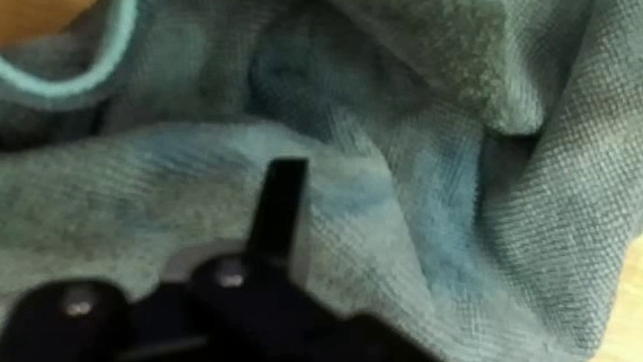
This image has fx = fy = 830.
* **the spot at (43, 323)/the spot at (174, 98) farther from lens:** The spot at (174, 98)
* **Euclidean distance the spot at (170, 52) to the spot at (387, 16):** 57 mm
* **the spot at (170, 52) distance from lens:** 210 mm
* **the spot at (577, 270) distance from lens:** 207 mm
